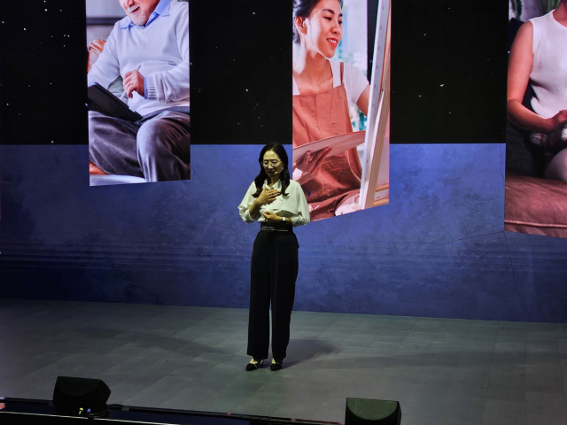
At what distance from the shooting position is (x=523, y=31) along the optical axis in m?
5.95

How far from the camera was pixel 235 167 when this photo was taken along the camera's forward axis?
6.69 metres

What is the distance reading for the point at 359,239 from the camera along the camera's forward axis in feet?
21.3

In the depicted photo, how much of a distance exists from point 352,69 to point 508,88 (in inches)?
53.8

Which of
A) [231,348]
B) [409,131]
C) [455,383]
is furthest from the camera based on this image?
[409,131]

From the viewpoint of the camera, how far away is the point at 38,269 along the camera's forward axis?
23.6ft

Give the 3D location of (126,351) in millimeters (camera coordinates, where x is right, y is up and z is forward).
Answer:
(-1168, -1037, 5215)

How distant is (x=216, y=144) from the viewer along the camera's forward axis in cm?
671

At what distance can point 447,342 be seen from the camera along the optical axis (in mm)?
5473

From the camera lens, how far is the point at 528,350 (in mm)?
5238

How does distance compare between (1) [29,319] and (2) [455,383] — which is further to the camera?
(1) [29,319]

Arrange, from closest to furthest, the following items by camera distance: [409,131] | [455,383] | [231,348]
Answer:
[455,383] → [231,348] → [409,131]

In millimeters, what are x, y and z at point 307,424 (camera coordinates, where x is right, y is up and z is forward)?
(89, -779, 2576)

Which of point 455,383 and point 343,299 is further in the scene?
point 343,299

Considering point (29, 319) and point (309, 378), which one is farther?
point (29, 319)

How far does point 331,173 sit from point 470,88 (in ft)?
4.69

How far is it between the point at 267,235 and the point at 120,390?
4.52 ft

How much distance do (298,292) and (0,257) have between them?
314cm

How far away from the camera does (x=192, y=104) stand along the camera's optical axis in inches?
263

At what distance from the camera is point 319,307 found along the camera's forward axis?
663 centimetres

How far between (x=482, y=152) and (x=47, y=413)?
4.56 m

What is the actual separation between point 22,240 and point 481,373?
4811mm

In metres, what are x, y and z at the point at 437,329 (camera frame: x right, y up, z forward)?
(1.29, -0.99, 5.90)
